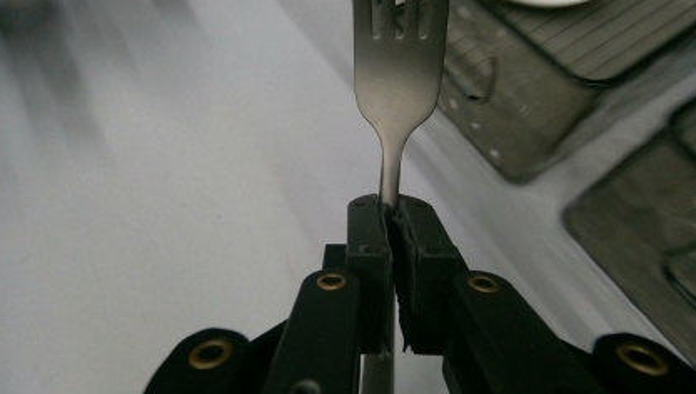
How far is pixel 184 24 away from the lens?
0.812ft

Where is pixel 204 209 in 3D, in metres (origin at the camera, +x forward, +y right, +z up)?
(0.194, -0.077, -0.007)

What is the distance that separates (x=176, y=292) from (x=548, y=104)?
0.18 meters

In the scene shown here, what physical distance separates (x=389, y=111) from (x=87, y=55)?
25.1 centimetres

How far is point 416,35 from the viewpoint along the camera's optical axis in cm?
9.5

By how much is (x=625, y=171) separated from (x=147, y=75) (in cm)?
26.0

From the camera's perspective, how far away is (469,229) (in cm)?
17.2

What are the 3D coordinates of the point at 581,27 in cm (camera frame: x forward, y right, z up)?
(20.8, 13.5, 9.8)

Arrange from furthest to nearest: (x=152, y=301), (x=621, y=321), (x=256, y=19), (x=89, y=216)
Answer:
(x=256, y=19)
(x=89, y=216)
(x=152, y=301)
(x=621, y=321)

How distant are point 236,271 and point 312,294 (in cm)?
12.3

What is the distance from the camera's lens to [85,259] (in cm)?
19.1

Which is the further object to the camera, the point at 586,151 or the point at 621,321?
the point at 586,151

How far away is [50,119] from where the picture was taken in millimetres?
230

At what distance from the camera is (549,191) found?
0.17 metres

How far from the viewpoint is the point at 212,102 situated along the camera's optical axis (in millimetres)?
220

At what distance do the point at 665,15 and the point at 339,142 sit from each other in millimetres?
197

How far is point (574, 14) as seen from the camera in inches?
8.32

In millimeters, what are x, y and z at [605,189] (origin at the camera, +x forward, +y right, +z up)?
(134, 96, 3)

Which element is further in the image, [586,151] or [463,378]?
[586,151]

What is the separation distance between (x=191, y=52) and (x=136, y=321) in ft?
0.55

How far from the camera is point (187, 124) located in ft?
0.71

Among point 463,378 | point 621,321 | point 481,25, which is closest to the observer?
point 463,378

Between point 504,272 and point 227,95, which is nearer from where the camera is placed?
point 504,272
